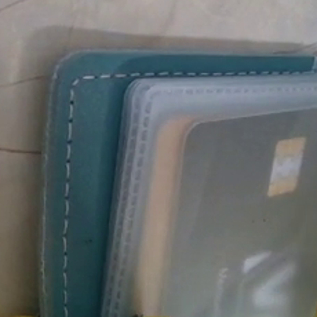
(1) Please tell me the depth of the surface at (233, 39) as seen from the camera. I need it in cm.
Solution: About 9.9cm.
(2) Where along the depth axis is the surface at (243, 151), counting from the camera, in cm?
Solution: About 10.0cm.
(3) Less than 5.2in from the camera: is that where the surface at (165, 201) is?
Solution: Yes.
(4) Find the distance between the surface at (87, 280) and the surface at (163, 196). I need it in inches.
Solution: About 0.7in.
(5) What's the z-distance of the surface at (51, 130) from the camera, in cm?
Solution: About 7.8cm.
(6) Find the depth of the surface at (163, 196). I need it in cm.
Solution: About 8.9cm.
